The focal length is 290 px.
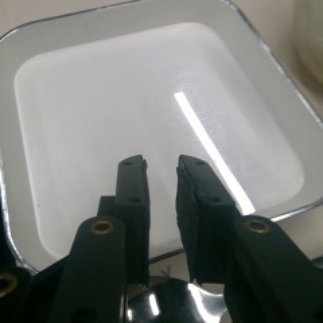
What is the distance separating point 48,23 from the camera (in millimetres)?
179

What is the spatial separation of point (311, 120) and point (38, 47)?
6.77 inches

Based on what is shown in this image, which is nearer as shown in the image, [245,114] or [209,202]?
[209,202]

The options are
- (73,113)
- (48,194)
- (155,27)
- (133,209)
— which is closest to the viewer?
(133,209)

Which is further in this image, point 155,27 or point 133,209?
point 155,27

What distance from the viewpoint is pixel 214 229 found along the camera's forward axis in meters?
0.08

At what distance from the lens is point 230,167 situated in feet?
0.51

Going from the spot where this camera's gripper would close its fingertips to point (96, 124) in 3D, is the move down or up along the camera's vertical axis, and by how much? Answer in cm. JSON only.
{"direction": "up", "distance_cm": 2.7}

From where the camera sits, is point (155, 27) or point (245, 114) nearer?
point (245, 114)

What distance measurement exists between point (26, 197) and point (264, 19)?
19.4 cm

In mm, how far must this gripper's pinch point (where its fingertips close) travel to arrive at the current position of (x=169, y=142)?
49

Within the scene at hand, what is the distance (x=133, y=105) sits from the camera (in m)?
0.17

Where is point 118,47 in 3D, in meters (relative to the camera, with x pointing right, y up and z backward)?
(-0.028, 0.074, -0.189)

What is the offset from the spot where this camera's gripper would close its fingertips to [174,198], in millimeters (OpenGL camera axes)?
(7, -12, -31)

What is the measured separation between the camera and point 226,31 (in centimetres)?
20.2

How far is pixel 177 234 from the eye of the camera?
135 millimetres

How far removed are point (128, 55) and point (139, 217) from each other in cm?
13.9

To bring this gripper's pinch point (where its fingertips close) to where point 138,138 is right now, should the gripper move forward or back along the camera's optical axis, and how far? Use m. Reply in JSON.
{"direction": "forward", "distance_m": 0.046}

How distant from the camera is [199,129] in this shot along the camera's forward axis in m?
0.16

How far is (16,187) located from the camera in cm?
13.5

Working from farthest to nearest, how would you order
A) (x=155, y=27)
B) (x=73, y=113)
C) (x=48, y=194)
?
1. (x=155, y=27)
2. (x=73, y=113)
3. (x=48, y=194)

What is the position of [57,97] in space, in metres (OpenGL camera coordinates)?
(-0.061, 0.038, -0.167)

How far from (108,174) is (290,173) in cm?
9.3

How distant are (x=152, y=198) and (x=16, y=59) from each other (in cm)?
12.5

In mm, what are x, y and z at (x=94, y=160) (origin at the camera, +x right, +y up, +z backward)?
(-35, 0, -150)

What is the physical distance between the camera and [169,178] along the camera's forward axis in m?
0.15

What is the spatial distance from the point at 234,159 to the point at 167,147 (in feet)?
0.12
